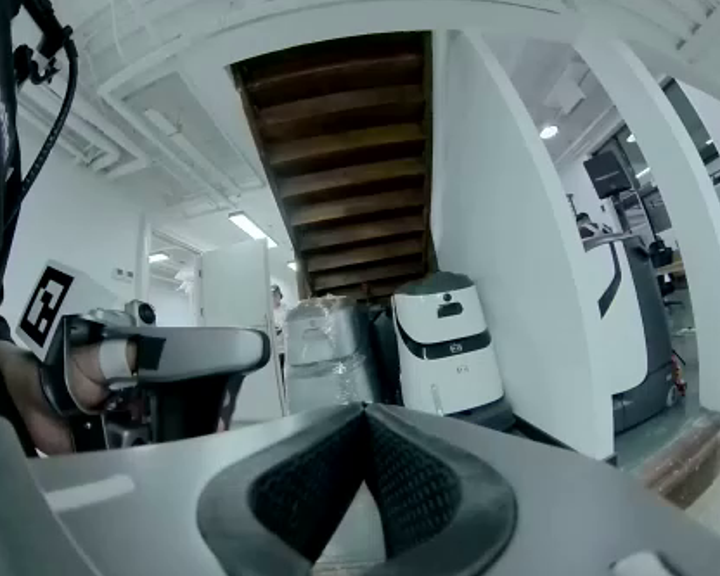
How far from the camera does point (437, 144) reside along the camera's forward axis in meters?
1.92

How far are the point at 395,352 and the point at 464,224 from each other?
1229 millimetres

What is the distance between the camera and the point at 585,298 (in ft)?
2.64

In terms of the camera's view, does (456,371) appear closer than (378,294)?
Yes

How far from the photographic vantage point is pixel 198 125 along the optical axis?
1626 mm

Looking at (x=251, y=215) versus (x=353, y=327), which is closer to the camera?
(x=353, y=327)

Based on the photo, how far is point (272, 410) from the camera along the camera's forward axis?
99.70 inches

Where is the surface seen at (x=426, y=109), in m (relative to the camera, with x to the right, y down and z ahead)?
(0.452, -1.220, 1.536)

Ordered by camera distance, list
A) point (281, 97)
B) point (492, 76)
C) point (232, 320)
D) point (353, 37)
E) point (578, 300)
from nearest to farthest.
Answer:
point (578, 300), point (492, 76), point (353, 37), point (281, 97), point (232, 320)

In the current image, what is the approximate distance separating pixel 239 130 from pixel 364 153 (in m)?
0.92

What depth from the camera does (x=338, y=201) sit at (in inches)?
82.37

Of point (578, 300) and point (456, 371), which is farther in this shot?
point (456, 371)

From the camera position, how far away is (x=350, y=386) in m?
1.63

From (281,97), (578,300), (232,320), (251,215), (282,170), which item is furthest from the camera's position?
(251,215)

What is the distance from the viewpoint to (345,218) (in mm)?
2189

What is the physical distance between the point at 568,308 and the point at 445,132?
1.50 m

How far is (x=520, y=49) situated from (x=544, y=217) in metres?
5.43

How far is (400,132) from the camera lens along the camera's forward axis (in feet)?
5.49

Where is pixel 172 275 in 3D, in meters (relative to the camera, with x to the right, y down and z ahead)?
(-2.940, -0.164, 3.611)

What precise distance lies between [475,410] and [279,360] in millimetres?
1961

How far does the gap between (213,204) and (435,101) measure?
7.918 feet

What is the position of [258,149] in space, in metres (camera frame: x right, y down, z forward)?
(-0.695, -0.935, 1.586)

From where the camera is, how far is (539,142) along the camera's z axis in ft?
2.97
